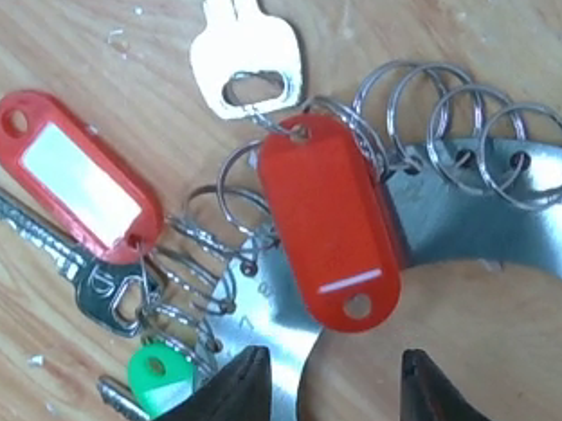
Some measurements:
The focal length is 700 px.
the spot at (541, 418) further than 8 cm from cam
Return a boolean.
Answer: True
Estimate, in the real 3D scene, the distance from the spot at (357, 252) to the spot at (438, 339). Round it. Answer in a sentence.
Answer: The distance of the spot at (357, 252) from the spot at (438, 339) is about 4 cm.
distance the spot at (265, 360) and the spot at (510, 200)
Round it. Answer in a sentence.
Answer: The spot at (265, 360) and the spot at (510, 200) sit about 6 cm from each other.
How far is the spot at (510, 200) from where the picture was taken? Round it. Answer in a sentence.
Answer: Measured from the camera, the spot at (510, 200) is 15 cm away.
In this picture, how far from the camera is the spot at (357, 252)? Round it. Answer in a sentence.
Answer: From where the picture was taken, the spot at (357, 252) is about 15 cm away.
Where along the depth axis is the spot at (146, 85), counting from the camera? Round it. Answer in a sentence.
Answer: The estimated depth of the spot at (146, 85) from the camera is 17 cm.
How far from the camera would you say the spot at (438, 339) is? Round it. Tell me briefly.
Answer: The scene depth at the spot at (438, 339) is 17 cm.
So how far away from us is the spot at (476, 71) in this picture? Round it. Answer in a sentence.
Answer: Measured from the camera, the spot at (476, 71) is 15 cm away.
